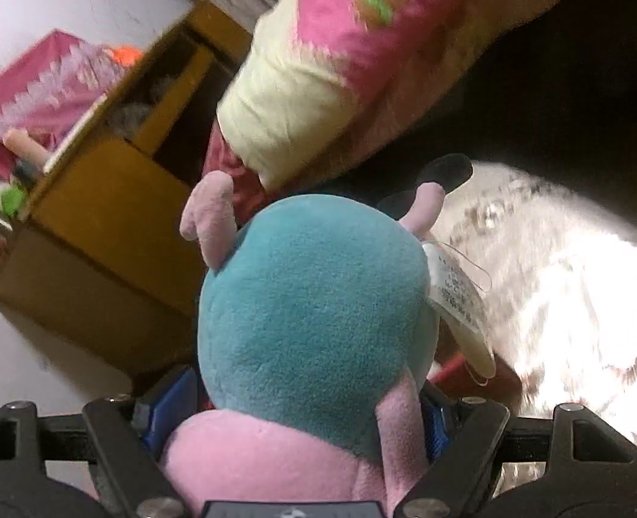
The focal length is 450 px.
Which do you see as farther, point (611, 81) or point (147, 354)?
point (147, 354)

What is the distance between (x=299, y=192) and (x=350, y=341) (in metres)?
0.530

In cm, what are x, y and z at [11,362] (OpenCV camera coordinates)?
(-83.4, 28.0, 100.5)

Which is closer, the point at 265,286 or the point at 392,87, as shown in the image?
the point at 265,286

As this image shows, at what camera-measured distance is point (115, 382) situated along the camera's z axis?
1.225 meters

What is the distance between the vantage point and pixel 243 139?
57.7 centimetres

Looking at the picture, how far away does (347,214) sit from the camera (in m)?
0.108

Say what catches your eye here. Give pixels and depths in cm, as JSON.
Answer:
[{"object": "pig plush", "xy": [313, 311], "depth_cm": 9.7}]

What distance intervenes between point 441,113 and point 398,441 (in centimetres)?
49.8

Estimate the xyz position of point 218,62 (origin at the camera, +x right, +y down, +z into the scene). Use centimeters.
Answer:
(-35.8, -72.7, 152.9)

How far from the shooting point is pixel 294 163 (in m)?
0.563

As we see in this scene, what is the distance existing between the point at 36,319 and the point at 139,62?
796mm

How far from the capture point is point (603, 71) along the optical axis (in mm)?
441

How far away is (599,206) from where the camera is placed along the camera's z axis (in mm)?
332

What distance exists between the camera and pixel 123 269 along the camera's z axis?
913mm

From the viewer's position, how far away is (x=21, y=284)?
96.2cm

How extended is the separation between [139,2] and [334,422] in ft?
8.999

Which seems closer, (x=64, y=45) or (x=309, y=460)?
(x=309, y=460)
